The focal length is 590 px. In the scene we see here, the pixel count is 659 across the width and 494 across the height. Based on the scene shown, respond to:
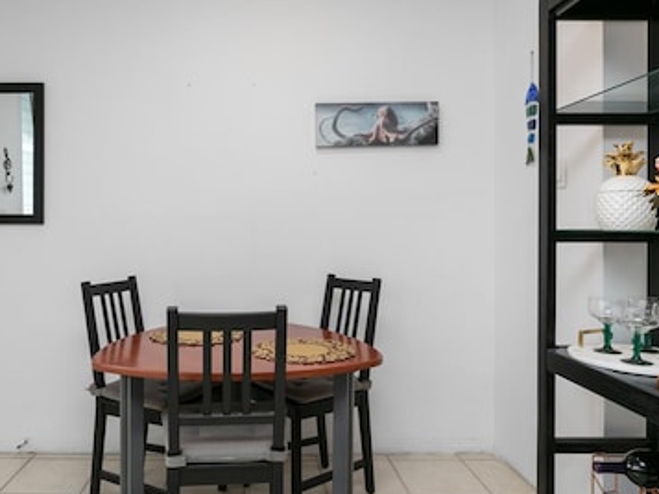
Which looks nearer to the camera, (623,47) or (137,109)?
(623,47)

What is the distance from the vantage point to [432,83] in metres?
3.42

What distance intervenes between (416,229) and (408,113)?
25.8 inches

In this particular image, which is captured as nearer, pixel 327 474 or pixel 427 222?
pixel 327 474

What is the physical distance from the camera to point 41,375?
10.5 ft

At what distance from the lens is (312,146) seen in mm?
3340

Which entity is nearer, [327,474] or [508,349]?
[327,474]

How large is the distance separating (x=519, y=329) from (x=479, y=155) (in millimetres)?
986

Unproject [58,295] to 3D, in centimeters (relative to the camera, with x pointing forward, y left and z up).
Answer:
(319, 153, -28)

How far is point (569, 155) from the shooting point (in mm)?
2705

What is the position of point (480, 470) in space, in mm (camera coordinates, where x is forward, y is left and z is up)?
(3247, -771, -1165)

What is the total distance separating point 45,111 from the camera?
312 centimetres

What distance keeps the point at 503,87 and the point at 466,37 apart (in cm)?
37

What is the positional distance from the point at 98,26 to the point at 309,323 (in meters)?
2.05

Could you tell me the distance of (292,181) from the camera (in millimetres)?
3340

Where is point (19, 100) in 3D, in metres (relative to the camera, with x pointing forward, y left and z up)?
(3.09, 1.72, 0.82)

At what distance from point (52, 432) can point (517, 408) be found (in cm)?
252

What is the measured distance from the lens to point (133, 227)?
3.23 m

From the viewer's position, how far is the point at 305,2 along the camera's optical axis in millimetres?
3307

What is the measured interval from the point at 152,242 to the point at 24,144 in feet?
2.93

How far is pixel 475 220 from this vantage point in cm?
349
